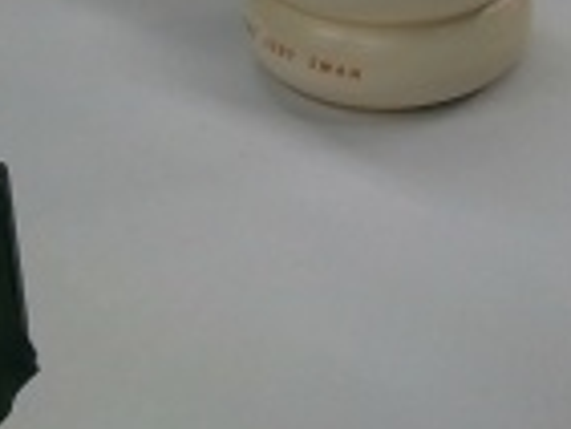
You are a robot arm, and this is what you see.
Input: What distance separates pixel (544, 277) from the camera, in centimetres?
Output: ~23 centimetres
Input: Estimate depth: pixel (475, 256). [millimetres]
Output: ~240 millimetres
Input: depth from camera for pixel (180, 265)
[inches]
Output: ~10 inches
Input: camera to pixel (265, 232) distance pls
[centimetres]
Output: ~25 centimetres
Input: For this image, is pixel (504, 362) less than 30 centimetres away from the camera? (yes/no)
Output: yes
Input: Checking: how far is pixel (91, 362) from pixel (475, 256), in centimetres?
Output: ~10 centimetres
